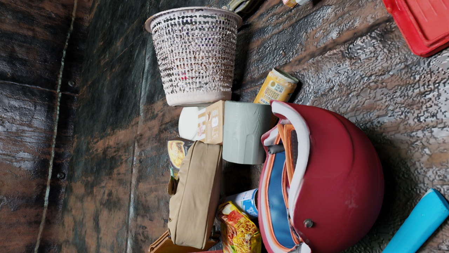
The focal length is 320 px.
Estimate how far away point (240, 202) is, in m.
0.62
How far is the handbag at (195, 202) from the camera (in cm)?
64.0
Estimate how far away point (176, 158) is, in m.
0.81
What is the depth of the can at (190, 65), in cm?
90.8
